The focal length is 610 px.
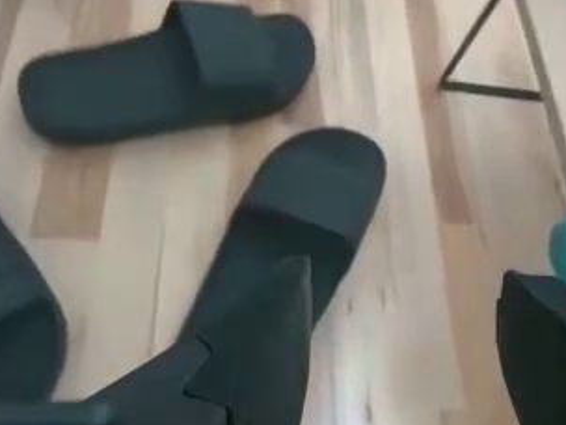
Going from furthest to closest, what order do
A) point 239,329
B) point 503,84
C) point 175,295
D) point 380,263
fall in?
point 503,84 → point 380,263 → point 175,295 → point 239,329

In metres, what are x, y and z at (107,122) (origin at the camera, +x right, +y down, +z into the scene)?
(-0.129, -0.068, 0.461)

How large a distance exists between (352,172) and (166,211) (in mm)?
142

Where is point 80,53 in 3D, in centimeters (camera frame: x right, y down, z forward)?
(-15.5, -12.3, 47.7)

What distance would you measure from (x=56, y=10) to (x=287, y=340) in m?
0.525

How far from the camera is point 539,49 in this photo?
15.94 inches

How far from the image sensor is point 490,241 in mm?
498

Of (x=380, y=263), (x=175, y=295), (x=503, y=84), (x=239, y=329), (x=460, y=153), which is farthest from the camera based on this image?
(x=503, y=84)

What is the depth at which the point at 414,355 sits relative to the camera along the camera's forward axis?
44.5cm

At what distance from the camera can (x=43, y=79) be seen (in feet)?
1.511

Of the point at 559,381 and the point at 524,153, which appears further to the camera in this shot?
the point at 524,153

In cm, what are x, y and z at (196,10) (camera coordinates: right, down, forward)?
(-6.7, -16.0, 47.7)

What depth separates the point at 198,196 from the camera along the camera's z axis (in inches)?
18.65

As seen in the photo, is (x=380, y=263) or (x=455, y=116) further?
(x=455, y=116)

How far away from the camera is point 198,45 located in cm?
46.0

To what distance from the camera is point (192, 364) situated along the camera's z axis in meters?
0.068

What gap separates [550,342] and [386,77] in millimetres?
508

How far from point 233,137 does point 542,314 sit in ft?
1.428

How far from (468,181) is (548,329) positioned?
1.521ft

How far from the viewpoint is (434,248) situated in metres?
0.487

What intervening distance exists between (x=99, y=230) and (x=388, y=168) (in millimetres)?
236

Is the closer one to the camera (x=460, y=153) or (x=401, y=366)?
(x=401, y=366)

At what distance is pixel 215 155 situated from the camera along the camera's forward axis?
492 mm
